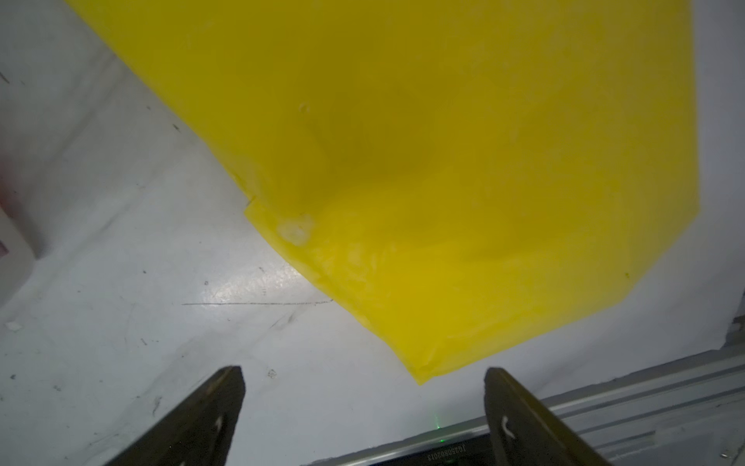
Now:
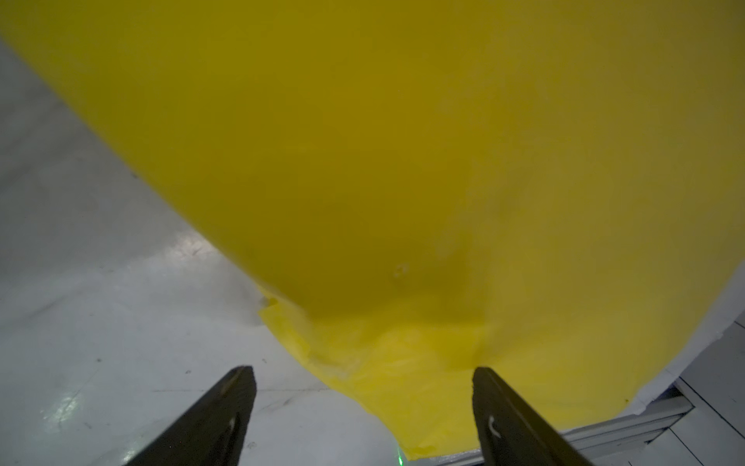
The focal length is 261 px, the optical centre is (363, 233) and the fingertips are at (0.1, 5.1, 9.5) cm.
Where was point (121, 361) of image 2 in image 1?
[158, 275]
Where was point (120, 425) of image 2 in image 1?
[166, 343]
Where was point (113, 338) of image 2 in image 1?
[151, 252]
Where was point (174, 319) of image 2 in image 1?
[189, 231]
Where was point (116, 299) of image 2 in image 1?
[149, 213]
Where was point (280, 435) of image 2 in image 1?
[294, 359]
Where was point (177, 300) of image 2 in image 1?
[189, 214]
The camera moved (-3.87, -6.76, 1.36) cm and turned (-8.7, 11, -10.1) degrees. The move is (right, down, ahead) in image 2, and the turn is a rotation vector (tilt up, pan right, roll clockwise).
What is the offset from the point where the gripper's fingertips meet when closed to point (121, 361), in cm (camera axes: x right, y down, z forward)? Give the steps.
Match in image 1: (158, 275)
Lens distortion: small
With the camera's turn undone = (158, 275) rotated by (8.7, -11, 10.1) degrees = (61, 191)
Shift in y = 191 − 361 = -170 px
Pixels from centre = 191 − 233 = -42 px
Depth = (focal length × move down − pixels from centre × move ahead) / shift = (261 × (-6.76) − (-42) × 1.36) / (-170) = (-1764.36 − (-57.12)) / (-170) = -1707.24 / (-170) = 10.0 cm
Right of the camera ≈ -9.3 cm
Down from the camera ≈ 4.6 cm
Offset = (right, down, depth) − fingertips = (-9.3, 4.6, 10.0) − (0.1, 5.1, 9.5) = (-9.4, -0.5, 0.5) cm
Between the fingers? no
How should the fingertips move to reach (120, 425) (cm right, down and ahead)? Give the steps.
Match in image 1: (166, 343)
Lens distortion: small
With the camera's turn undone = (166, 343) rotated by (8.7, -11, 10.1) degrees = (69, 270)
Shift in y = 270 − 425 = -155 px
Pixels from centre = 270 − 233 = 37 px
Depth = (focal length × move down − pixels from centre × move ahead) / shift = (261 × (-6.76) − 37 × 1.36) / (-155) = (-1764.36 − 50.32) / (-155) = -1814.68 / (-155) = 11.7 cm
Right of the camera ≈ -10.9 cm
Down from the camera ≈ 8.1 cm
Offset = (right, down, depth) − fingertips = (-10.9, 8.1, 11.7) − (0.1, 5.1, 9.5) = (-11.0, 3.0, 2.2) cm
Between the fingers? no
